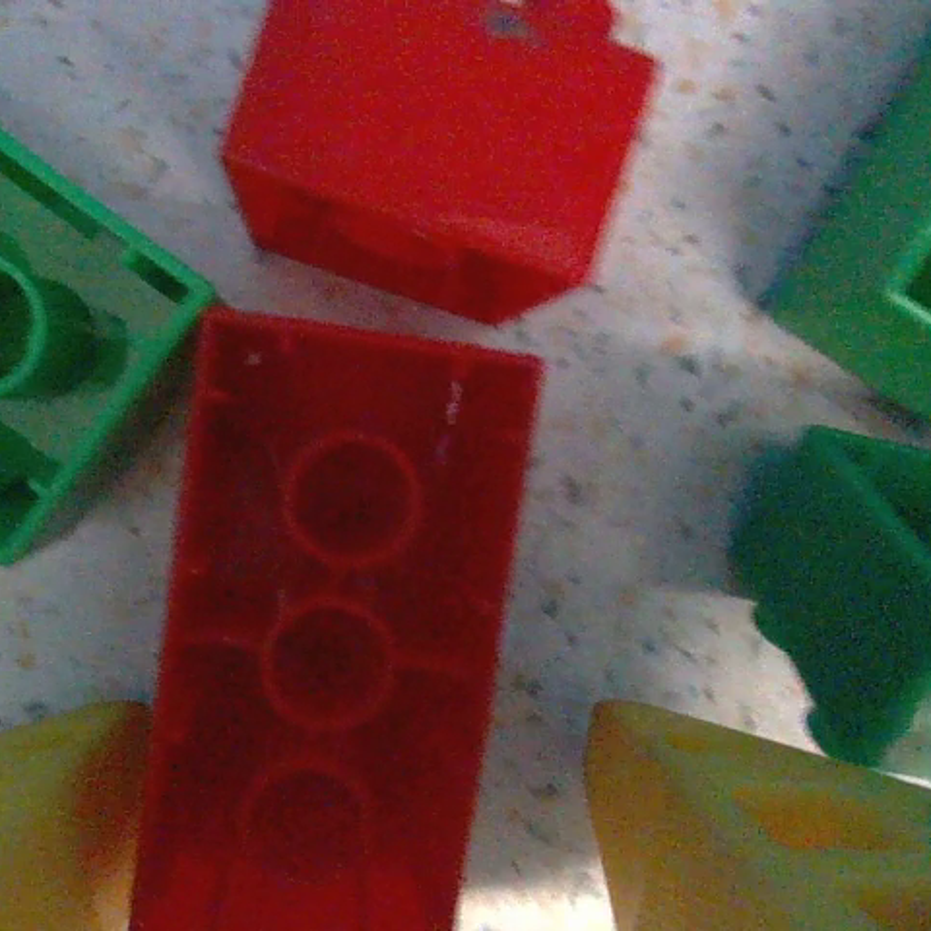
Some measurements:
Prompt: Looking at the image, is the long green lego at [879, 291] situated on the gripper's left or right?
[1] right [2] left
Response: [1] right

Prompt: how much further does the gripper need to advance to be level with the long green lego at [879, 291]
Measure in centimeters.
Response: 0.6cm.

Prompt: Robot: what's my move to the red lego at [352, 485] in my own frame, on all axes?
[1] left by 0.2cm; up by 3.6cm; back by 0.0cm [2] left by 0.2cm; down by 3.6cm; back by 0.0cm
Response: [1] left by 0.2cm; up by 3.6cm; back by 0.0cm

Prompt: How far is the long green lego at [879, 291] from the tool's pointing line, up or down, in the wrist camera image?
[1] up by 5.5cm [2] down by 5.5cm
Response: [1] up by 5.5cm

